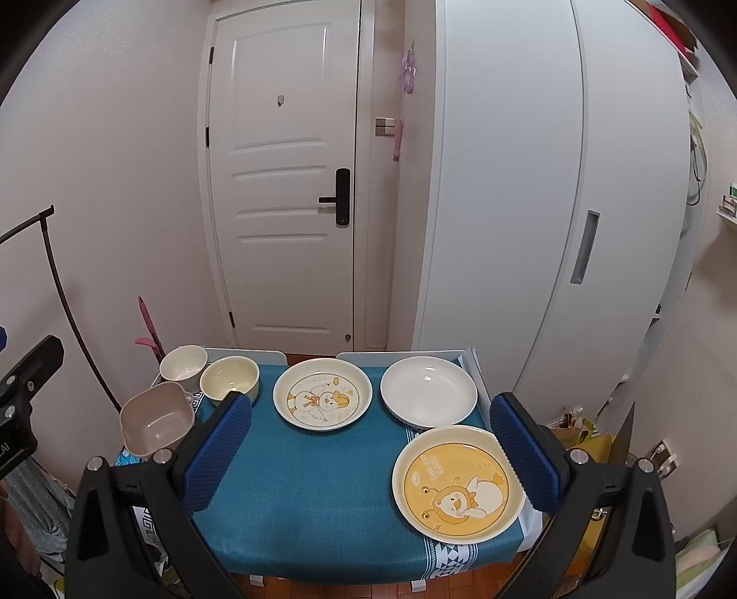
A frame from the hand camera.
camera proximity the white bowl seen at (183, 363) vs the yellow plate seen at (456, 484) = The yellow plate
the cream bowl seen at (231, 379) distance from lens = 49.7 cm
range to the duck plate seen at (323, 394) = 48.4 cm
